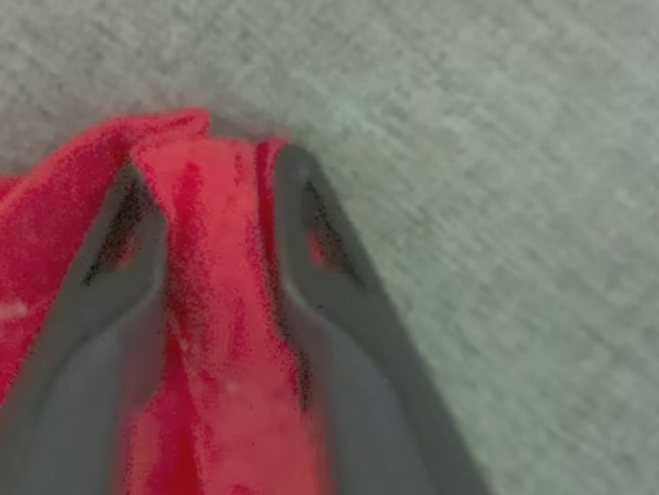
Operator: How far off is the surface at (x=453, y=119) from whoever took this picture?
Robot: About 0.097 m from the camera.
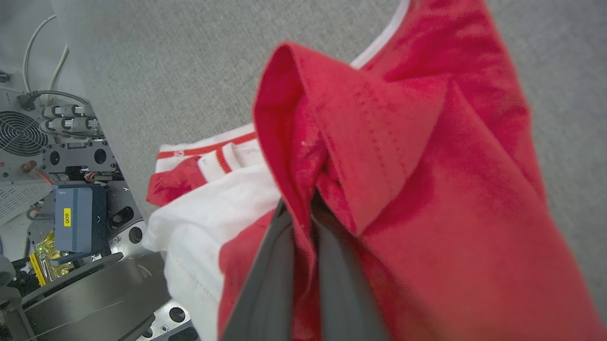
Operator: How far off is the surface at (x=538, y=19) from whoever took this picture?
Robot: About 0.091 m from the camera.
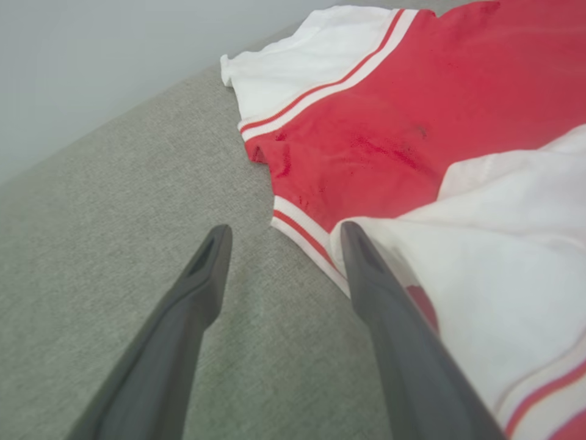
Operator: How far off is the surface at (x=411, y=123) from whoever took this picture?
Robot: About 0.172 m from the camera.
